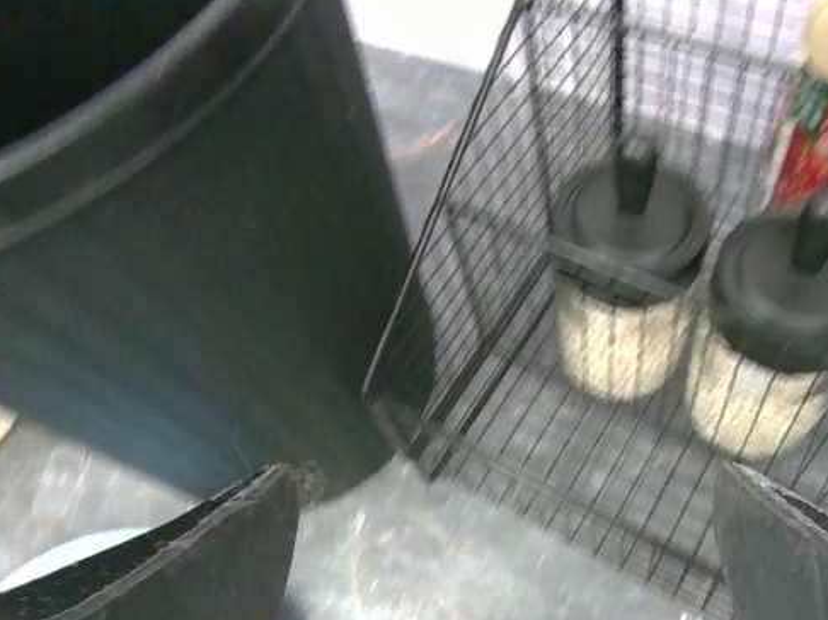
When the round black container at pixel (101, 225) is dragged toward the photo's centre, which side of it trails, right or left?
[1] left
[2] right
1

From the camera's point of view, which way should the gripper move to get away from the jar at pixel (798, 280), right or left?
[1] left
[2] right
1

